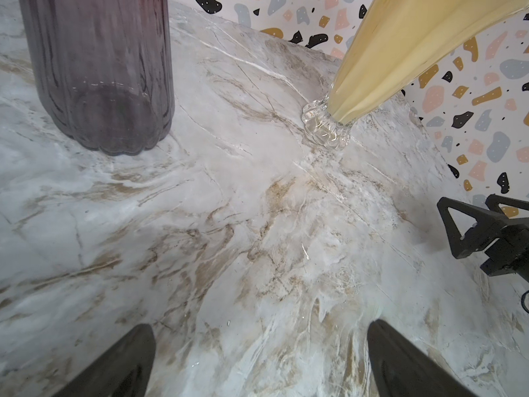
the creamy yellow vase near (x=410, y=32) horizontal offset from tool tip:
right: 15.1 cm
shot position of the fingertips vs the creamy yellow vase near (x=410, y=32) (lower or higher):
lower
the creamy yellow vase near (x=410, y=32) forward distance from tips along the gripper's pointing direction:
21.1 cm
